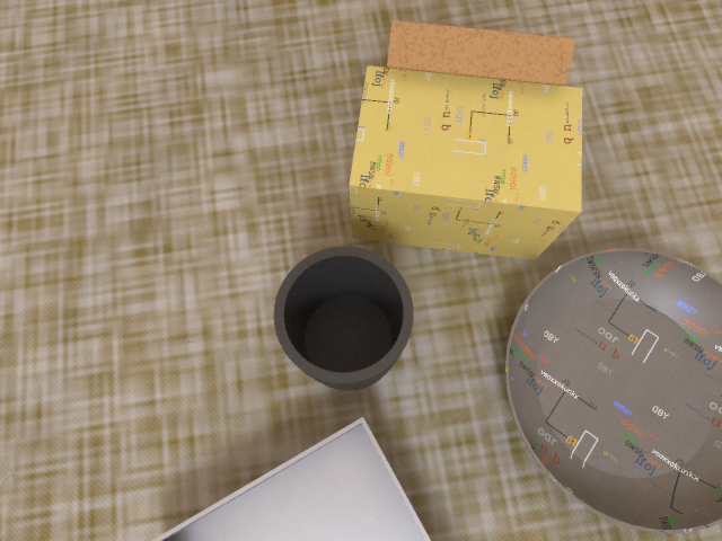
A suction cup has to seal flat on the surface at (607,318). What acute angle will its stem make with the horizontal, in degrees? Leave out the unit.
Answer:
90
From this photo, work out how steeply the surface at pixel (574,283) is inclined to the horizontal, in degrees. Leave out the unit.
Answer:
41
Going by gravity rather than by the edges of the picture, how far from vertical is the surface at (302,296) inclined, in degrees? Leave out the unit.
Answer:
2
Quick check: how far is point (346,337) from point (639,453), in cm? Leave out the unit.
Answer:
16.2
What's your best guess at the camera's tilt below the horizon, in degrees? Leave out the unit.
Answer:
73
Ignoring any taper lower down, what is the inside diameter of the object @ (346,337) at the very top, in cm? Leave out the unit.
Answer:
5.1
